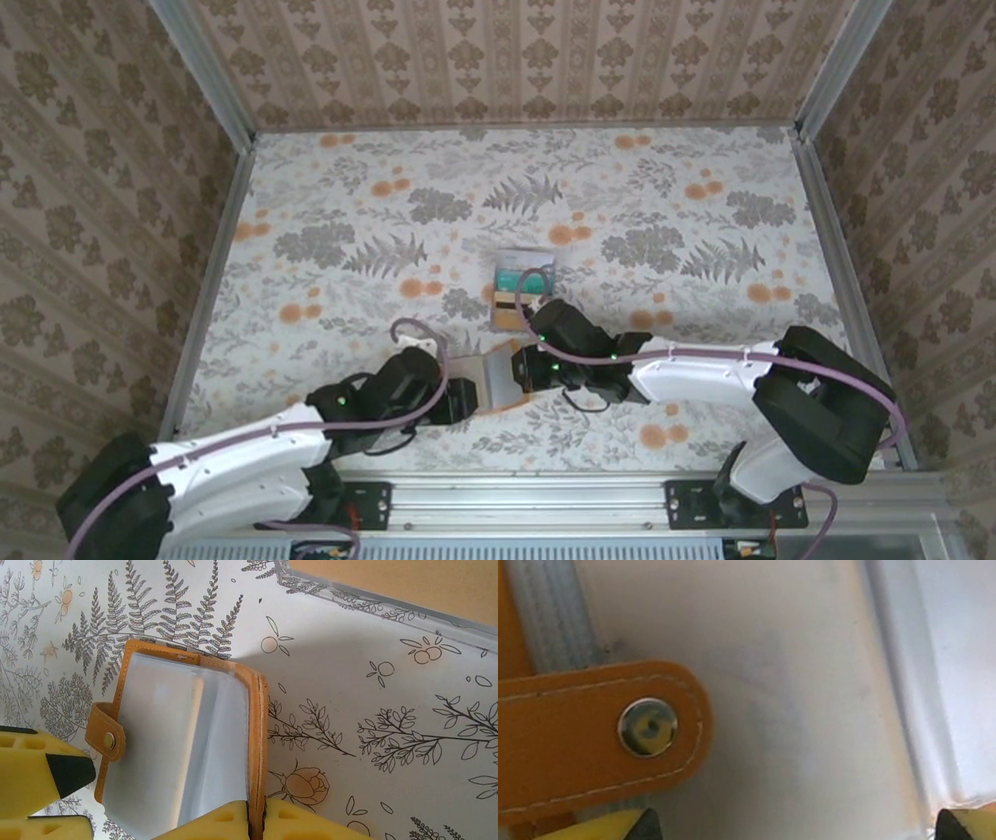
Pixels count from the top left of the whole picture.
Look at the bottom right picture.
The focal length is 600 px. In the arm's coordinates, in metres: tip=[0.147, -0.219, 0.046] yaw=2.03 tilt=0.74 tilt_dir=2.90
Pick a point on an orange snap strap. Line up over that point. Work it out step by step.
Orange snap strap: pixel (559, 741)
Going straight down, the gripper lands at: (738, 811)
Gap right in the picture: about -0.033 m
Gap up in the picture: about 0.015 m
Picture right, in the arm's axes = (cos(yaw), sin(yaw)) = (cos(2.03), sin(2.03)) = (-0.443, 0.896)
Picture up, in the arm's axes = (-sin(yaw), cos(yaw)) = (-0.896, -0.443)
Move = gap right * picture right + gap up * picture up = -0.033 * (-0.443, 0.896) + 0.015 * (-0.896, -0.443) = (0.001, -0.036) m
New position = tip + move = (0.147, -0.219) + (0.001, -0.036) = (0.148, -0.255) m
Length of the move = sqrt(0.001^2 + (-0.036)^2) = 0.036 m
Already lined up (within 0.02 m)? 0.036 >= 0.02, so no
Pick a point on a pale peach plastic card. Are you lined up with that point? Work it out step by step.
Pale peach plastic card: pixel (704, 587)
Going straight down, the gripper lands at: (738, 811)
Gap right in the picture: about -0.007 m
Gap up in the picture: about 0.042 m
Picture right, in the arm's axes = (cos(yaw), sin(yaw)) = (cos(2.03), sin(2.03)) = (-0.443, 0.896)
Picture up, in the arm's axes = (-sin(yaw), cos(yaw)) = (-0.896, -0.443)
Move = gap right * picture right + gap up * picture up = -0.007 * (-0.443, 0.896) + 0.042 * (-0.896, -0.443) = (-0.035, -0.025) m
New position = tip + move = (0.147, -0.219) + (-0.035, -0.025) = (0.112, -0.244) m
Length of the move = sqrt((-0.035)^2 + (-0.025)^2) = 0.043 m
Lined up (within 0.02 m)? 0.043 >= 0.02, so no
